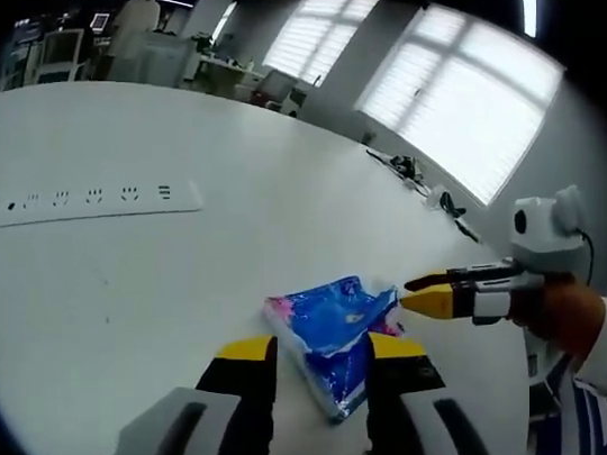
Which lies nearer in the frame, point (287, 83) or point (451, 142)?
point (451, 142)

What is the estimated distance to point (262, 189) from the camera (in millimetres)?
336

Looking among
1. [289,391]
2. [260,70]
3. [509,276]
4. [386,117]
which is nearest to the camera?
[289,391]

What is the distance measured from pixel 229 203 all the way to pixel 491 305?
28.3 centimetres

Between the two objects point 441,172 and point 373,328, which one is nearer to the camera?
point 373,328

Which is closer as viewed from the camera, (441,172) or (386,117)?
(441,172)

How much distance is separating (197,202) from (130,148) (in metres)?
0.151

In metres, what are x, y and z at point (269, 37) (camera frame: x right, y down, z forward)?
(-0.707, -3.498, 3.310)

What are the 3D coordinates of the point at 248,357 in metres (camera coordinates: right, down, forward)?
(-0.022, 0.050, 0.080)

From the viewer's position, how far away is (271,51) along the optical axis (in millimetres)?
3320

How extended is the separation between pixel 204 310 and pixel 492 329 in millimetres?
525

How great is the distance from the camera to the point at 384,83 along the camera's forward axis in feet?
6.930

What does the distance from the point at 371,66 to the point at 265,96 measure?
4.104ft

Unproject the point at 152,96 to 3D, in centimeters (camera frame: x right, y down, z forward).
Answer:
(-39.4, -33.6, 44.8)

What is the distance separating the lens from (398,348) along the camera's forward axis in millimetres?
90

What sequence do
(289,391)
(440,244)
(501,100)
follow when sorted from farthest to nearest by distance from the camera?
(501,100), (440,244), (289,391)

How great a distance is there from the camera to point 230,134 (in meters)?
0.454

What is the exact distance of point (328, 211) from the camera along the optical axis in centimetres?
38.2

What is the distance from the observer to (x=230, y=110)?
0.610 metres

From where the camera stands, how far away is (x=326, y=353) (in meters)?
0.141

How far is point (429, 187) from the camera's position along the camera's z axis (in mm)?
1928

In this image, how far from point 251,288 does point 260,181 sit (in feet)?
0.648

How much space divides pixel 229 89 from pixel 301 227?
3.038 metres
